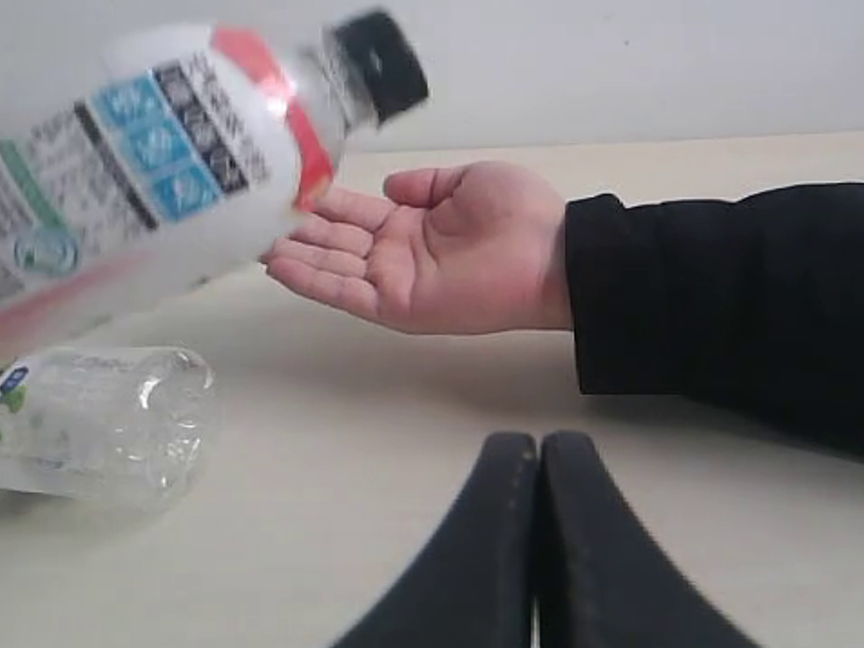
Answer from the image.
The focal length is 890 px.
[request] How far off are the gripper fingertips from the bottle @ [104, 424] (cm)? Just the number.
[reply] 27.9
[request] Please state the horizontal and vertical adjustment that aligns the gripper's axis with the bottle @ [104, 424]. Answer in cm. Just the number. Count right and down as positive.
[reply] [-16.3, 10.9]
